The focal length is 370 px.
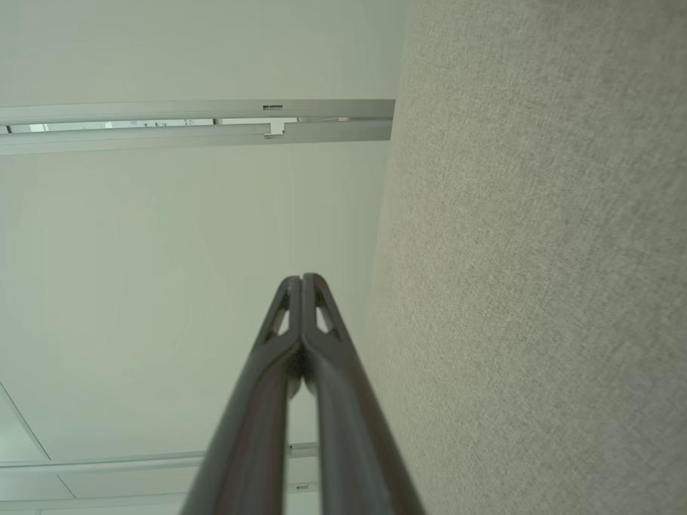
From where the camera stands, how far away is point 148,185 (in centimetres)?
67.6

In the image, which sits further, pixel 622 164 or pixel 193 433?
pixel 193 433

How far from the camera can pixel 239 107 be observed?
2.116 ft

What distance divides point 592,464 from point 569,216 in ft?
0.337

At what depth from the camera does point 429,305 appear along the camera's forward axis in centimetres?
29.9

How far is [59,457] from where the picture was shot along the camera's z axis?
1.017 metres

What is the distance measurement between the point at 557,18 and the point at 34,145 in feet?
2.564

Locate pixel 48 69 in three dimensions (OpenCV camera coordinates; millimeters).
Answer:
(-490, -318, 550)

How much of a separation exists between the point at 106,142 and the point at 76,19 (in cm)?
19.6

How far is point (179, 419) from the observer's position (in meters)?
1.013

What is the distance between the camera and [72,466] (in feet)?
3.404

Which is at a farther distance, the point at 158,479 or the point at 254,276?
the point at 158,479

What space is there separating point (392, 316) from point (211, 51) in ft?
1.720

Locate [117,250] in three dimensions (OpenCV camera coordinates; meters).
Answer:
(-0.473, -0.015, 0.725)

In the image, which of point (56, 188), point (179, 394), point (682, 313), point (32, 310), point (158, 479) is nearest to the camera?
point (682, 313)

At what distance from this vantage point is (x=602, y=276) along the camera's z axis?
15.4 centimetres

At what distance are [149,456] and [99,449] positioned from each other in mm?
149

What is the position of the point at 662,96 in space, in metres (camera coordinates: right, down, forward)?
(0.101, -0.051, 0.128)

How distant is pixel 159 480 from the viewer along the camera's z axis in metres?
1.118

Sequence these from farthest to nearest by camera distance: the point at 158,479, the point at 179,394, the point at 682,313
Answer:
the point at 158,479 > the point at 179,394 > the point at 682,313

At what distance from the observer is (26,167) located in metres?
0.610

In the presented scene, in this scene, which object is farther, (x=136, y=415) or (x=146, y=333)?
(x=136, y=415)

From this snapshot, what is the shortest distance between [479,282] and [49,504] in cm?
158.2
